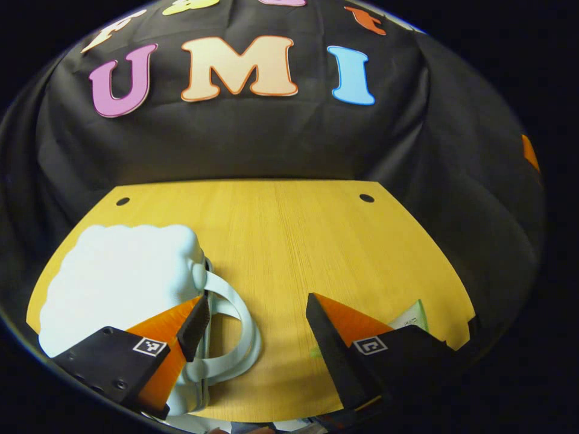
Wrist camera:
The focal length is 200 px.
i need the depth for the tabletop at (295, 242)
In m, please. That's 0.426 metres.
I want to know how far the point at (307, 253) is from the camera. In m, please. 0.402 metres from the camera.
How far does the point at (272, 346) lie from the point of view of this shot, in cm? Roughly 23.3 centimetres.
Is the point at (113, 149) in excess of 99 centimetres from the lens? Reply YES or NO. NO
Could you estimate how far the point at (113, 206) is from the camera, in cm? Roughly 44.3 centimetres from the viewpoint.
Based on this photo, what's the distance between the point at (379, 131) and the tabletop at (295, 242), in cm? Just about 56.9 centimetres.
